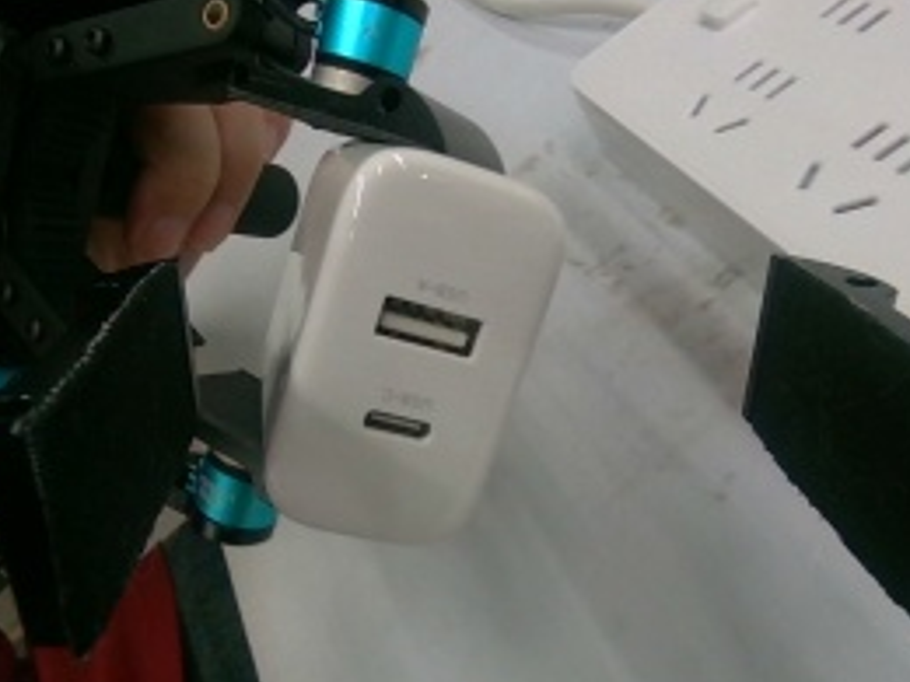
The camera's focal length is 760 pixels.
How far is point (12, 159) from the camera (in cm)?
15.1
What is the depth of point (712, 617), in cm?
15.0
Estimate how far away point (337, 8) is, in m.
0.113
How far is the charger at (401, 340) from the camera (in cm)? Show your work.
Actual span ≈ 5.3 cm
Edges: (344, 533), (455, 161)
Apparent span = √((455 - 344)² + (533 - 161)²) = 388 px
Distance = focal length × actual span / apparent span = 760 × 5.3 / 388 = 10.4 cm
